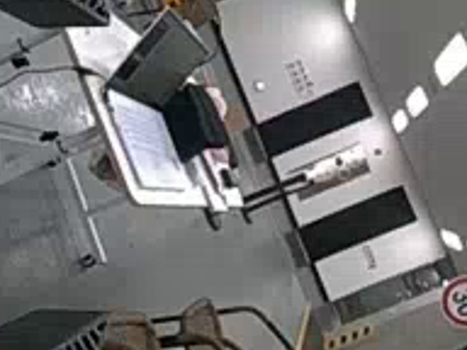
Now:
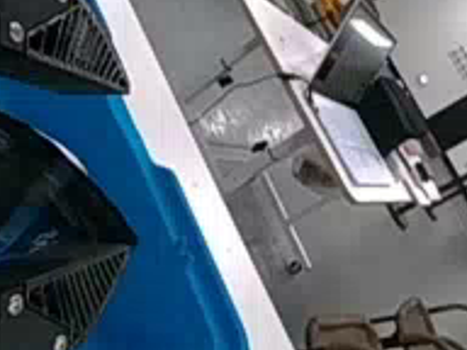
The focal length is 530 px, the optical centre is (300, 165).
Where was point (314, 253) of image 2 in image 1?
[113, 248]
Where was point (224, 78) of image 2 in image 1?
[19, 60]
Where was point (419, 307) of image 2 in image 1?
[208, 308]
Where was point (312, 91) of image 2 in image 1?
[110, 89]
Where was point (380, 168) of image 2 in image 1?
[176, 173]
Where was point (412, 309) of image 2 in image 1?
[200, 310]
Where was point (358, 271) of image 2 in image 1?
[161, 268]
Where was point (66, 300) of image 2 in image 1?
on the gripper
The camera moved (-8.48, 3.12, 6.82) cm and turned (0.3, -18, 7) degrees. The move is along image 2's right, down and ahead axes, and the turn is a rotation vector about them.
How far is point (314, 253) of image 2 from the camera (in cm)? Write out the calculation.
Same point in image 1: (113, 248)
Lens distortion: small
Corrected for the turn = (113, 248) rotated by (-0.3, 18, -7) degrees = (297, 257)
Disparity in x = 297 - 314 = -17 px
Pixels from centre = 297 - 300 = -3 px
Depth = (focal length * move right - pixels from centre * move ahead) / disparity = (530 * (-8.48) - (-3) * 6.82) / (-17) = (-4494.4 - (-20.46)) / (-17) = -4473.94 / (-17) = 263.2 cm
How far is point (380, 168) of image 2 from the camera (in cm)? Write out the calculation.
Same point in image 1: (176, 173)
Lens distortion: small
Corrected for the turn = (176, 173) rotated by (-0.3, 18, -7) degrees = (346, 180)
Disparity in x = 346 - 380 = -34 px
Pixels from centre = 346 - 300 = 46 px
Depth = (focal length * move right - pixels from centre * move ahead) / disparity = (530 * (-8.48) - 46 * 6.82) / (-34) = (-4494.4 - 313.72) / (-34) = -4808.12 / (-34) = 141.4 cm
